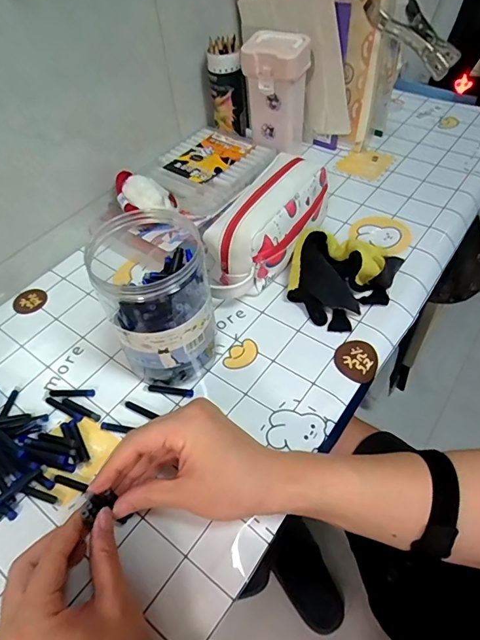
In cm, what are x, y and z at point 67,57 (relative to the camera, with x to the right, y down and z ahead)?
(-19.3, -29.5, 48.4)

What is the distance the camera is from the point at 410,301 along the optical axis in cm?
50.5

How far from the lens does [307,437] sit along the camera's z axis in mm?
402

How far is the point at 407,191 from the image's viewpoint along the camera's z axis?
0.64 meters

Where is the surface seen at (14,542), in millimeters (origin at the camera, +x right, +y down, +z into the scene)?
(-187, 185, 360)

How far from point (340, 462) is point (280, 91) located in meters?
0.49

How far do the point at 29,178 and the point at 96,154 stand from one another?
0.10 meters

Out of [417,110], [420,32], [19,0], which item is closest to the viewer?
[19,0]

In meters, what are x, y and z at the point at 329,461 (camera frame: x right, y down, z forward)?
(0.072, 0.113, 0.346)

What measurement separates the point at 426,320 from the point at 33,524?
1034 millimetres

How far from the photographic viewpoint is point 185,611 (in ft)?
1.07

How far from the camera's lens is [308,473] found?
0.33 meters

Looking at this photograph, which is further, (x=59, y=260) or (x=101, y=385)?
(x=59, y=260)

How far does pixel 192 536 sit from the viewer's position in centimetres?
35.3

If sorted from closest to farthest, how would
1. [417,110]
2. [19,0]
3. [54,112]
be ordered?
1. [19,0]
2. [54,112]
3. [417,110]

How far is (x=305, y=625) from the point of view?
91.6 cm

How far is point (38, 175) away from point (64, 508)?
0.38m

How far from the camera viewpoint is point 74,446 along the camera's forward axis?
1.307 ft

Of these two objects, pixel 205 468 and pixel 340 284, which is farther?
pixel 340 284

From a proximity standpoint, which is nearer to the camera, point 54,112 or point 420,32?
point 54,112

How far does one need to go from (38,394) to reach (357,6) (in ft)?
2.05

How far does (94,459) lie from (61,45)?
0.44 meters

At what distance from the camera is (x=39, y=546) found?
31.3cm
